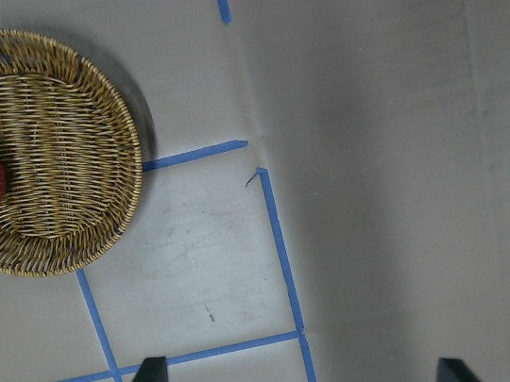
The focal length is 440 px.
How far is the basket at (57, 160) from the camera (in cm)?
45.3
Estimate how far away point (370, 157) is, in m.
0.477
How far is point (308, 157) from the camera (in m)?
0.477
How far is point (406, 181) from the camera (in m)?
0.482
